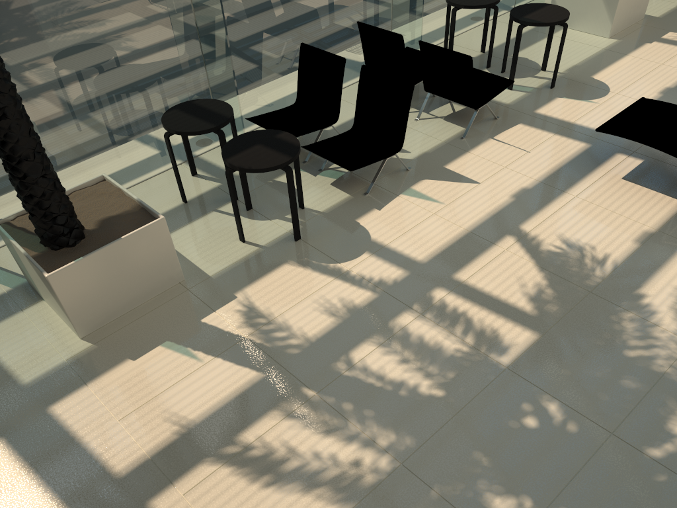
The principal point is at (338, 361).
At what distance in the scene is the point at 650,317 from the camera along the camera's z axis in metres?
4.45

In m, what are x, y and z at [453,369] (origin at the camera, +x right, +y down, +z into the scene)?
(0.84, 0.06, 4.20)

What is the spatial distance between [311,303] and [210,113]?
2.23 meters

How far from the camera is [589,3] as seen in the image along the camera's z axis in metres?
8.05

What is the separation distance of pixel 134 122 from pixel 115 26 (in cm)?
85

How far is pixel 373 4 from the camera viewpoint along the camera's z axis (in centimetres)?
709

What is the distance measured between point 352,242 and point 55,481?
3.11 m

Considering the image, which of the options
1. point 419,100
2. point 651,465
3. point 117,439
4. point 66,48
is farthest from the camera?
point 419,100

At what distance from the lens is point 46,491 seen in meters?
3.69

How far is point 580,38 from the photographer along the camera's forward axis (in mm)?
8161

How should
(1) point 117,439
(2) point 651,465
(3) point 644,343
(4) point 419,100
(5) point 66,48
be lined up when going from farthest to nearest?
1. (4) point 419,100
2. (5) point 66,48
3. (3) point 644,343
4. (1) point 117,439
5. (2) point 651,465

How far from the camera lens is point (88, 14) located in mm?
4986

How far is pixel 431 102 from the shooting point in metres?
7.08

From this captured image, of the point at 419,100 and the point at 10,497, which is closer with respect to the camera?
the point at 10,497

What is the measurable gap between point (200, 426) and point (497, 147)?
4485mm

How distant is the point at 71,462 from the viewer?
3.83 m

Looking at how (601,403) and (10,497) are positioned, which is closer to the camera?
(10,497)

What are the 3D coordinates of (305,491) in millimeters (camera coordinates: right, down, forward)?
(-209, 811, 3603)

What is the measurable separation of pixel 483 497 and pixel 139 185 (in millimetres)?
4806

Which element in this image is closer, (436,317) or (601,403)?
(601,403)

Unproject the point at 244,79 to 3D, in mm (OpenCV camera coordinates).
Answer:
(-1037, -3119, 6388)

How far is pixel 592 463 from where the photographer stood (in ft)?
11.9

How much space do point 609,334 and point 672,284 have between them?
2.83 feet
